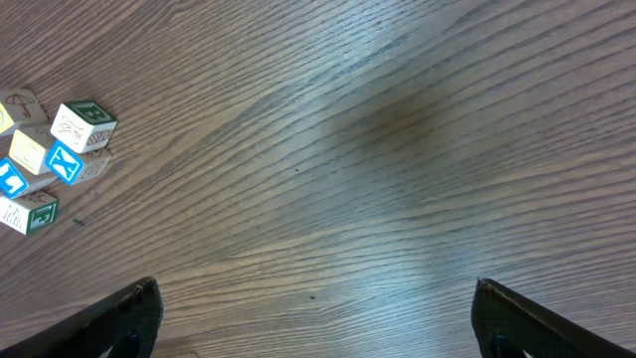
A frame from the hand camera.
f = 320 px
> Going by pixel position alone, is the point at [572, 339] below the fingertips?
Yes.
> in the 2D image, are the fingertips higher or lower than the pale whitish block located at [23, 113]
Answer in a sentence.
In the 2D image, the fingertips appear lower than the pale whitish block located at [23, 113].
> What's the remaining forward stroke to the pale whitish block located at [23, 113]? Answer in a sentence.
Looking down the gripper's axis, the fingertips are behind the pale whitish block located at [23, 113] by 19.7 centimeters.
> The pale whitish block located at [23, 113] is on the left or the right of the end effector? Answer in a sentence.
The side of the gripper that the pale whitish block located at [23, 113] is on is the left.
